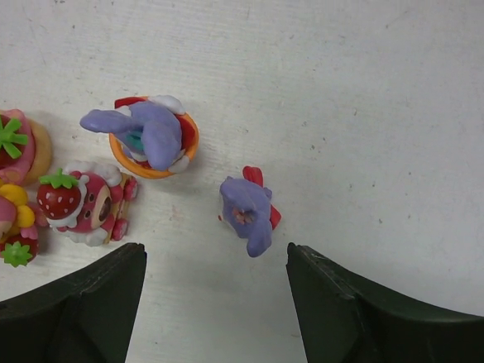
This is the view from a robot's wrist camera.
<question>If this image were projected onto a see-through screen, is the purple long-eared bunny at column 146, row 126 on the left or right for viewers on the projector's side?</question>
<answer>left</answer>
<question>If the purple long-eared bunny stays put and the strawberry at column 58, row 192 is nudged sideways toward it, is the strawberry at column 58, row 192 nudged left or right?</question>
<answer>right</answer>
<question>With y pointing up, when moving the mouse from the purple long-eared bunny to the strawberry at column 58, row 192, is the vertical offset positive or negative?</question>
<answer>negative</answer>
<question>Using the usual image convention with the origin at the top-left corner, which has a smaller row index: the purple long-eared bunny or the strawberry at column 58, row 192?</question>
<answer>the purple long-eared bunny</answer>
<question>To bring the strawberry at column 58, row 192 and the gripper together by moving only the gripper, which way should it go in the camera view: left or right?</question>
<answer>left</answer>
